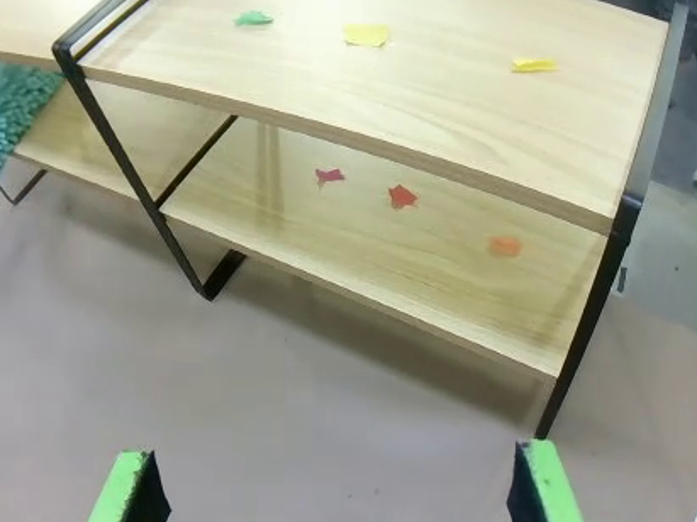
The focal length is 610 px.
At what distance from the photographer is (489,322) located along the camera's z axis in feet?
1.50

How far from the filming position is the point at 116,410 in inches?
24.85

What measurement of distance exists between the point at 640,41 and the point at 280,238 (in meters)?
0.33

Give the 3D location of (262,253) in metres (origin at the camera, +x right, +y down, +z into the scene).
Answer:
(-0.074, -0.007, 0.524)

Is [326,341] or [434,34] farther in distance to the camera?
[326,341]

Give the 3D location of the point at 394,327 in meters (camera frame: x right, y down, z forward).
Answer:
(0.049, 0.071, 0.647)

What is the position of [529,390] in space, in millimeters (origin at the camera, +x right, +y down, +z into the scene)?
(183, 128, 586)

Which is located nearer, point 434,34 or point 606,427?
point 434,34

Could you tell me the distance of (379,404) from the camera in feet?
1.97

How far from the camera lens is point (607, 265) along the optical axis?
0.30 meters

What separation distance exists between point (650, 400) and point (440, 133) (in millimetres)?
401

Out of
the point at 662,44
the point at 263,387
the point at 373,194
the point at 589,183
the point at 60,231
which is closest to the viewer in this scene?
the point at 589,183

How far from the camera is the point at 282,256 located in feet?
1.70

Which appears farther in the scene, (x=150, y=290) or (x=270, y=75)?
(x=150, y=290)

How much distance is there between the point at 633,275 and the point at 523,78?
138.8cm

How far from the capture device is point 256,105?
0.36 metres

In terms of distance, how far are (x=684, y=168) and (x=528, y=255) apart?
5.243 ft

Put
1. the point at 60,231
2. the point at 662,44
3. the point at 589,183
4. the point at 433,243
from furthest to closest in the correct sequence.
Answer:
the point at 60,231 → the point at 433,243 → the point at 662,44 → the point at 589,183

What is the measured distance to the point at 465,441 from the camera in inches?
22.27

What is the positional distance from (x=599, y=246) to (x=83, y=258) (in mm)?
629

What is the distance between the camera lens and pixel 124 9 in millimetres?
449

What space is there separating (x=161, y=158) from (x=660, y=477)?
59.6 centimetres

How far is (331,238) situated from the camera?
1.717 feet
